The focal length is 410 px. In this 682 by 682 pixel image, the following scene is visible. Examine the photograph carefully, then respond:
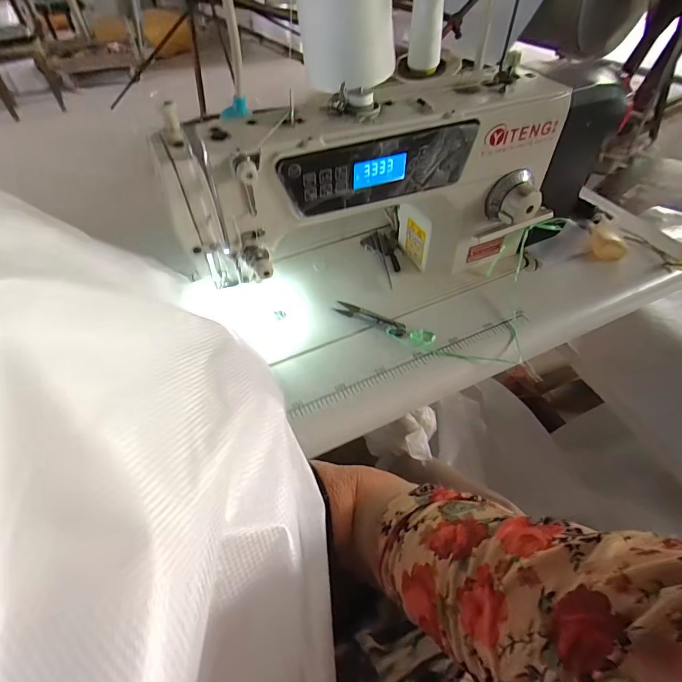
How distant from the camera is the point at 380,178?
1.302 ft

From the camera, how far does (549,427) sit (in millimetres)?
986

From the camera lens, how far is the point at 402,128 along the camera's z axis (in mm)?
373

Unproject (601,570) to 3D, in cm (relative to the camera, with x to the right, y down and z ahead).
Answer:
(10.3, 9.1, 16.1)

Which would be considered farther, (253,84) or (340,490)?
(253,84)

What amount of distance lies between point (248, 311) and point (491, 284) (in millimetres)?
298

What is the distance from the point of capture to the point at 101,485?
0.148m

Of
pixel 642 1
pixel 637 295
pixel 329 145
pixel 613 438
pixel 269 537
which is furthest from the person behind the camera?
pixel 642 1

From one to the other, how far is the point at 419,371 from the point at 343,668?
1.057 ft

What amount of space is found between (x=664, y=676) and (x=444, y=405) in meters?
0.615

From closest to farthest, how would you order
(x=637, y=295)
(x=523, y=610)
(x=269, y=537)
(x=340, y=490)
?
(x=523, y=610) → (x=269, y=537) → (x=340, y=490) → (x=637, y=295)

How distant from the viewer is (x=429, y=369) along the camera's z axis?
0.453 metres

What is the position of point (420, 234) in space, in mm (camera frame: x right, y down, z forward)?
(99, -133, 509)

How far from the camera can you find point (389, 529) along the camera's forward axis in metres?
0.233

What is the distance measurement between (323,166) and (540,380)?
0.870 metres

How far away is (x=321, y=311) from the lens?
0.504 m

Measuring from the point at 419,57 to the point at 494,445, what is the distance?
0.699 metres

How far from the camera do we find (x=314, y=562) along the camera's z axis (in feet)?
0.749

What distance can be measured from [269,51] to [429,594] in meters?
1.762

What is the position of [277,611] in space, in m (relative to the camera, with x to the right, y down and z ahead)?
(-0.033, 0.140, 0.210)

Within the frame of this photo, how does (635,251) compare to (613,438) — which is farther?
(613,438)

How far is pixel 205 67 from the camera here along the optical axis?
1.711m

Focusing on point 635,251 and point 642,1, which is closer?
point 635,251
